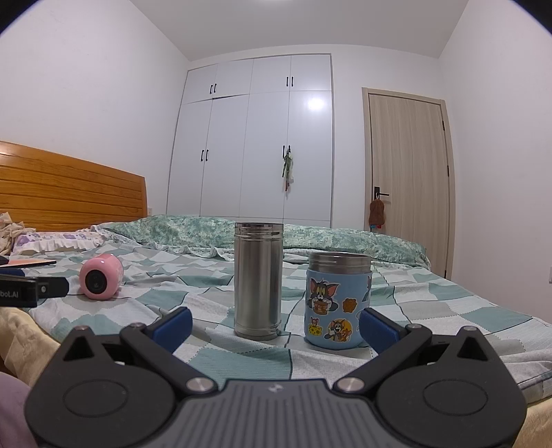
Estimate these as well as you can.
Which lies at the greater depth: the point at column 366, row 185 or the point at column 206, row 362? Reply in plain English. Looking at the point at column 366, row 185 and the point at column 206, row 362, the one further back is the point at column 366, row 185.
Which is closer to where the photo was taken from, the point at column 347, row 362 or the point at column 268, row 308? Reply in plain English. Comparing the point at column 347, row 362 with the point at column 268, row 308, the nearer to the camera is the point at column 347, row 362.
Judging from the image, how far is the point at column 156, row 124 from the point at column 347, row 362? Reply in plain English. The point at column 156, row 124 and the point at column 347, row 362 sit about 2690 mm from each other.
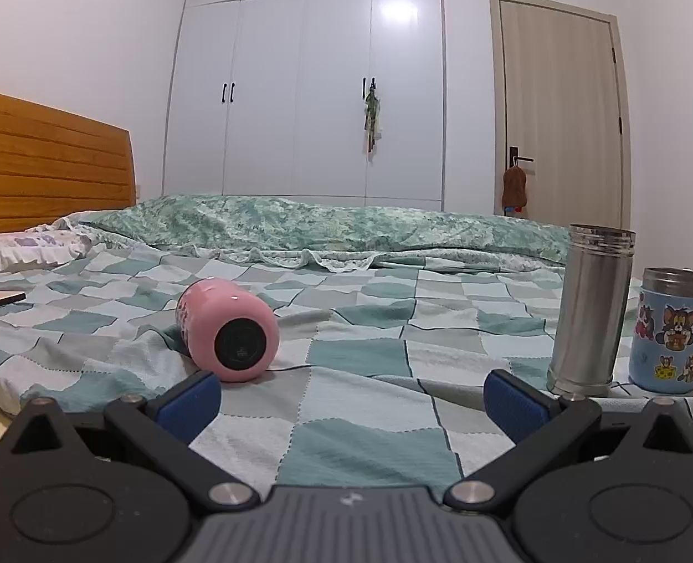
Which lies at the greater depth: the point at column 595, row 60 or the point at column 438, row 265? Reply in plain English. Looking at the point at column 595, row 60 and the point at column 438, row 265, the one further back is the point at column 595, row 60.
Which is closer to where the photo was taken from, the point at column 152, row 20 or the point at column 16, row 228? Reply in plain English. Comparing the point at column 152, row 20 with the point at column 16, row 228, the nearer to the camera is the point at column 16, row 228.
Judging from the image, how far is the point at column 509, row 177 from the point at column 16, row 228? Reply in plain English. The point at column 509, row 177 and the point at column 16, row 228 sit about 2323 mm from each other.
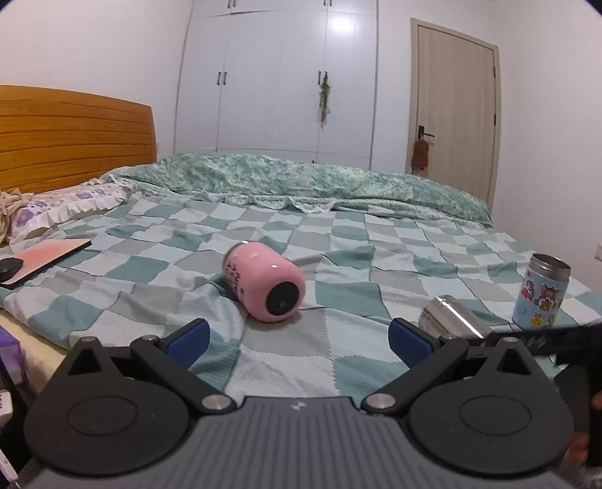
Which lies at the greater depth: the point at column 96, row 108 or the point at column 475, row 49? Reply in plain English. Looking at the point at column 96, row 108 and the point at column 475, row 49, the one further back is the point at column 475, row 49.
Which is closer to where the photo was taken from, the point at column 82, row 220 or the point at column 441, row 32? Reply in plain English. Comparing the point at column 82, row 220 with the point at column 441, row 32, the nearer to the camera is the point at column 82, row 220.
Judging from the image, how far is the point at column 441, row 32 from the point at column 475, row 49? Reply in plain English. The point at column 441, row 32 and the point at column 475, row 49 sit about 364 mm from each other.
